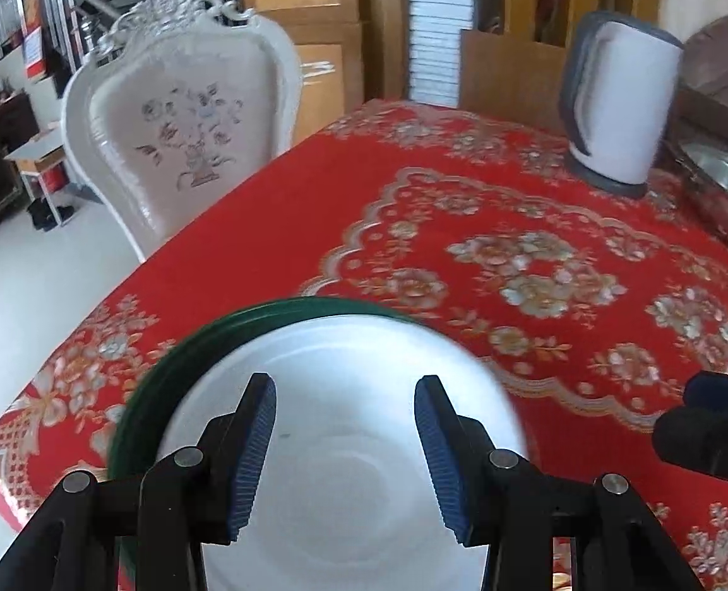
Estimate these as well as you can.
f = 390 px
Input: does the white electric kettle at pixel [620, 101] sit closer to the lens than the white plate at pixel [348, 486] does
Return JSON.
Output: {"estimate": false}
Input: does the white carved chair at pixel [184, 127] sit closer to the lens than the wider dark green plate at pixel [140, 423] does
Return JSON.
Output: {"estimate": false}
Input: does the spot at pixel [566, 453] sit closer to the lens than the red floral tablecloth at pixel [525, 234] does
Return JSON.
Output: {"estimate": true}
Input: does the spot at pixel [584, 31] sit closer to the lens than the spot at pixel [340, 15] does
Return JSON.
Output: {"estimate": true}
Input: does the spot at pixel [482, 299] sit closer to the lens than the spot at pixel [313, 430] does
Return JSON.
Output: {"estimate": false}
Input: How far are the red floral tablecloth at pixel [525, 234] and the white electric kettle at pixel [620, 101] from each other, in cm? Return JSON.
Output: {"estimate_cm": 24.5}
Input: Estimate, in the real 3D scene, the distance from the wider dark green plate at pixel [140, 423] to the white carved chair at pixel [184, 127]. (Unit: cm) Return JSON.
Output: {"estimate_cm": 65.6}
